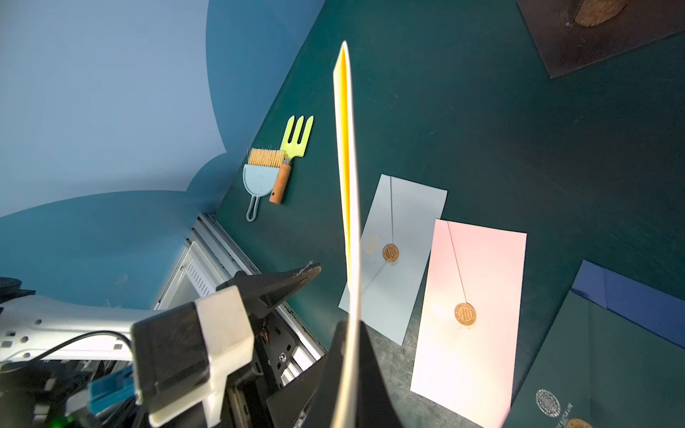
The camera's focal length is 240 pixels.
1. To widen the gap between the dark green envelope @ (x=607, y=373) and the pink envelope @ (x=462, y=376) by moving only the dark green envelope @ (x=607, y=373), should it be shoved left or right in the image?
Right.
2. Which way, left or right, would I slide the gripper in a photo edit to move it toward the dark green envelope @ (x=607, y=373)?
Right.
